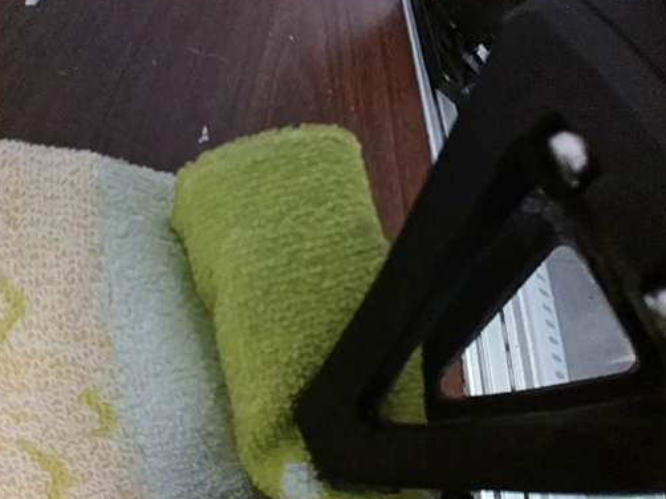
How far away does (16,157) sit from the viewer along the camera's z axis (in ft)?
0.24

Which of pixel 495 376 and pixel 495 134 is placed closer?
pixel 495 134

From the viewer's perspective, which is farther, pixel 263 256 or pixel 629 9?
pixel 263 256

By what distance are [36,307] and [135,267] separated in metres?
0.02

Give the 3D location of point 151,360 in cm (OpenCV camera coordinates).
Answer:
(-3.5, 2.1, 7.9)

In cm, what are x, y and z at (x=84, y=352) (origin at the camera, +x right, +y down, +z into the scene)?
(-4.5, 1.8, 7.1)

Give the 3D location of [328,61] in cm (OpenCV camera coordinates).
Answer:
(-0.3, -8.1, 18.2)

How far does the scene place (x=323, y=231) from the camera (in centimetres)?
7.9

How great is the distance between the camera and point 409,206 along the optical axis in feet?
0.61

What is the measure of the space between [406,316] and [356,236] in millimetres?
23

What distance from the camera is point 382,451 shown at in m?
0.06

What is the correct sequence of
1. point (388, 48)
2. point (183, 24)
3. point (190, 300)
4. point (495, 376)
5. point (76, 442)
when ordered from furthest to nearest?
1. point (388, 48)
2. point (495, 376)
3. point (183, 24)
4. point (190, 300)
5. point (76, 442)

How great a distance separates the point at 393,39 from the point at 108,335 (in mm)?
236

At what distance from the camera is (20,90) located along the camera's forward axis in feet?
0.27

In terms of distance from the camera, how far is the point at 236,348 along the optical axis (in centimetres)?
7.5

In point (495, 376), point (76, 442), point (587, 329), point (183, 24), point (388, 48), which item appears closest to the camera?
point (76, 442)

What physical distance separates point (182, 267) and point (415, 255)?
0.05 metres

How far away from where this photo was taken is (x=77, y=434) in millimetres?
64

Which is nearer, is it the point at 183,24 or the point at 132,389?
the point at 132,389

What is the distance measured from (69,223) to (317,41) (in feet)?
0.47

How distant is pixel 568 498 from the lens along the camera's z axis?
0.20 metres

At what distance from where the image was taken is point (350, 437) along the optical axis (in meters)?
0.07

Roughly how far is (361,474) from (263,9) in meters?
0.17
